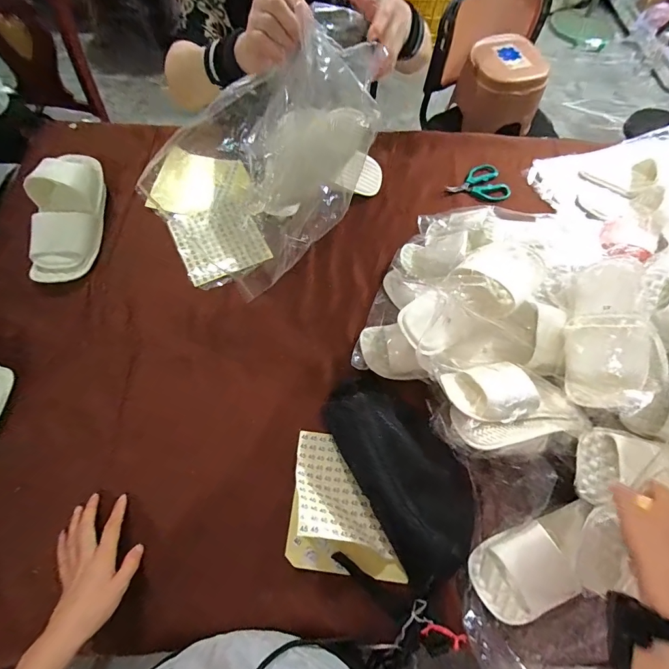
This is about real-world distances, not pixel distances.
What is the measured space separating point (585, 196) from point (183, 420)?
94.6cm

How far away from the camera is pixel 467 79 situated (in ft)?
4.339

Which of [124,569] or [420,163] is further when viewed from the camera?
[420,163]

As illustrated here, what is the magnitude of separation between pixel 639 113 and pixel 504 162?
199.2cm

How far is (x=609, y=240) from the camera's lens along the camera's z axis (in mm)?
706

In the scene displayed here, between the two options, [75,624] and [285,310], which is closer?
[75,624]

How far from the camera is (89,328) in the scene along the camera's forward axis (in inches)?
25.73

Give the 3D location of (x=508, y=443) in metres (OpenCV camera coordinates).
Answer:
(0.231, 0.145, 0.501)

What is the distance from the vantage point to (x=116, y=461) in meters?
0.606

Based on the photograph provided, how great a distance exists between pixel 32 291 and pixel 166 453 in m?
0.368

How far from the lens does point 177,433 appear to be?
64.3cm

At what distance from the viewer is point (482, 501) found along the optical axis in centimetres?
52.5

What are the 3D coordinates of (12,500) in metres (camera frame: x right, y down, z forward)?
(-0.469, 0.241, 0.527)

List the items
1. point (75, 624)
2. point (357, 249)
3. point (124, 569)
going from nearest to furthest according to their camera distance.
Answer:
point (75, 624), point (124, 569), point (357, 249)

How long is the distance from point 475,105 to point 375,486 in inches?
55.33

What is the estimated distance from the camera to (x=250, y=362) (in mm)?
664

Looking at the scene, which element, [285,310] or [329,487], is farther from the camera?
[285,310]

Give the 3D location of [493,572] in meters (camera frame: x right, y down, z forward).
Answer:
(0.214, 0.320, 0.506)

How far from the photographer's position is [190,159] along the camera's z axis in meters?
0.774

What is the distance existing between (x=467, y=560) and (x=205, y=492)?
407 mm

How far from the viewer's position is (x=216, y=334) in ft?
2.176

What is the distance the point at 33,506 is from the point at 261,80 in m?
0.699

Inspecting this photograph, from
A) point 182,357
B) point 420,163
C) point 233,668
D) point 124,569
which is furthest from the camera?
point 420,163
